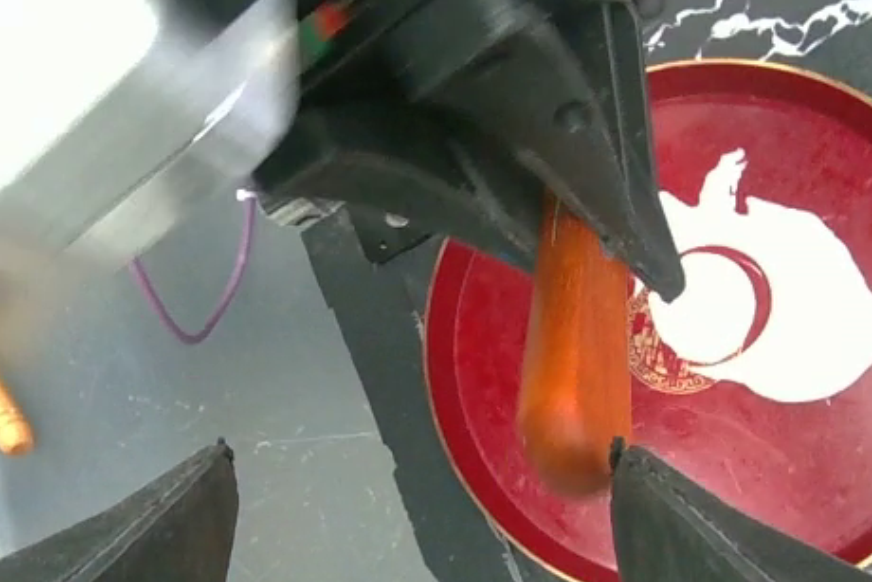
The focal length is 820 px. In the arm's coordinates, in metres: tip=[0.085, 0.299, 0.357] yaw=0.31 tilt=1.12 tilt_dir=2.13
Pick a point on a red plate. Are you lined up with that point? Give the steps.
Red plate: pixel (814, 364)
Spot straight below the gripper: (697, 487)
Gap right in the image ≈ 0.065 m
Gap up in the image ≈ 0.061 m
Image right, in the arm's axes = (cos(yaw), sin(yaw)) = (cos(0.31), sin(0.31)) = (0.952, 0.305)
Image up, in the arm's axes = (-sin(yaw), cos(yaw)) = (-0.305, 0.952)
Move = gap right × image right + gap up × image up = 0.065 × (0.952, 0.305) + 0.061 × (-0.305, 0.952) = (0.043, 0.078) m
New position = tip + move = (0.085, 0.299) + (0.043, 0.078) = (0.128, 0.377) m
Distance to move = √(0.043² + 0.078²) = 0.089 m
Lined up (within 0.02 m)? 0.089 ≥ 0.02, so no
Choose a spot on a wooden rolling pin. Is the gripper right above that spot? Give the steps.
Wooden rolling pin: pixel (575, 402)
Spot straight below the gripper: (697, 487)
Gap right in the image ≈ 0.029 m (measured in the arm's xy plane; from this camera angle, the point appears left of the landing spot)
Gap up in the image ≈ 0.009 m
Image right, in the arm's axes = (cos(yaw), sin(yaw)) = (cos(0.31), sin(0.31)) = (0.952, 0.305)
Image up, in the arm's axes = (-sin(yaw), cos(yaw)) = (-0.305, 0.952)
Move = gap right × image right + gap up × image up = 0.029 × (0.952, 0.305) + 0.009 × (-0.305, 0.952) = (0.025, 0.017) m
New position = tip + move = (0.085, 0.299) + (0.025, 0.017) = (0.110, 0.316) m
Distance to move = √(0.025² + 0.017²) = 0.030 m
Lined up (within 0.02 m)? 0.030 ≥ 0.02, so no
